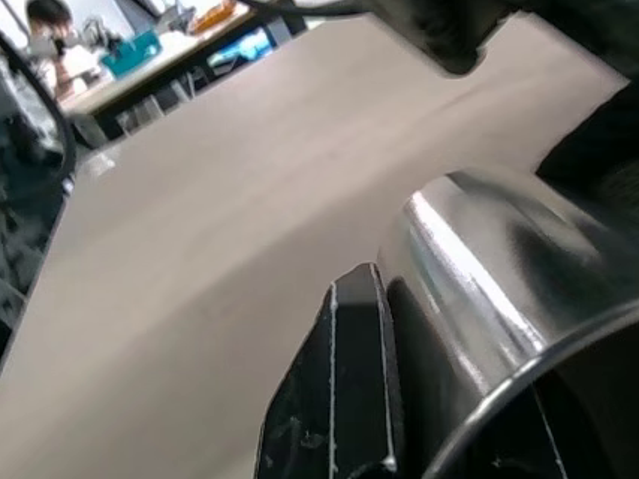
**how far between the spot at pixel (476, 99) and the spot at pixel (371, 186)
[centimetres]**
6.1

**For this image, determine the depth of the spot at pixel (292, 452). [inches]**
2.4

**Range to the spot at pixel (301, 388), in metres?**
0.066

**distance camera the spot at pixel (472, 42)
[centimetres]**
10.3

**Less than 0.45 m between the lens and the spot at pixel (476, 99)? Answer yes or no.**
Yes

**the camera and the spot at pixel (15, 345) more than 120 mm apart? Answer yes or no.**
Yes

